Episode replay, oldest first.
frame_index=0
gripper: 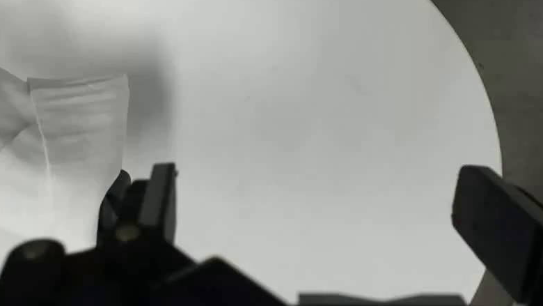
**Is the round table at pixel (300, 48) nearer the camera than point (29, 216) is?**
no

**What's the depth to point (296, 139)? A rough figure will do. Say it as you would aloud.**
six hundred sixty-three millimetres

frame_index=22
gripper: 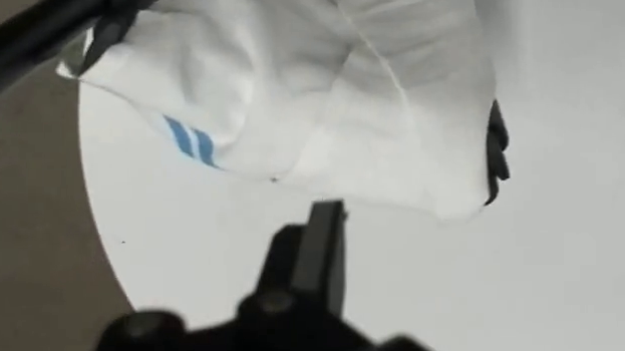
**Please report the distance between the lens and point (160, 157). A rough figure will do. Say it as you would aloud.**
seven hundred fifty-seven millimetres

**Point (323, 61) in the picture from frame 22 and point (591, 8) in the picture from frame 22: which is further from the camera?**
point (591, 8) in the picture from frame 22

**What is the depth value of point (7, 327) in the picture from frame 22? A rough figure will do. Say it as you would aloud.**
one thousand nine hundred eighty-four millimetres

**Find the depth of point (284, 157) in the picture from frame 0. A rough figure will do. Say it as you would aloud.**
six hundred seventy millimetres

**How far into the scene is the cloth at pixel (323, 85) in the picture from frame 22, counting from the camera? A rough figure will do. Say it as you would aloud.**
four hundred seventeen millimetres

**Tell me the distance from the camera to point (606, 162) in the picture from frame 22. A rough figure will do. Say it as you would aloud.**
six hundred fifty-one millimetres

